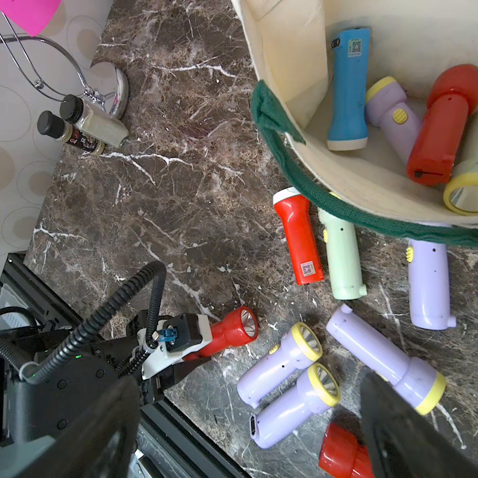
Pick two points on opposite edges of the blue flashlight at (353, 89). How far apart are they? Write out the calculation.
Physical size ≈ 3.6 cm
Edges: (333, 89), (365, 89)
Apparent size = 365 - 333 = 32 px
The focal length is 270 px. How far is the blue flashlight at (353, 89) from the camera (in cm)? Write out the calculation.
Depth = focal length × physical size / apparent size = 270 × 3.6 / 32 = 30.4 cm
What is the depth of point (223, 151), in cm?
43.7
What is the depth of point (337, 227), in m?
0.318
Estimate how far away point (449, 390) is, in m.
0.290
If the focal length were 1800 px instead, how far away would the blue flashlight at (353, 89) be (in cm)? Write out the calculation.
Depth = focal length × physical size / apparent size = 1800 × 3.6 / 32 = 202.5 cm
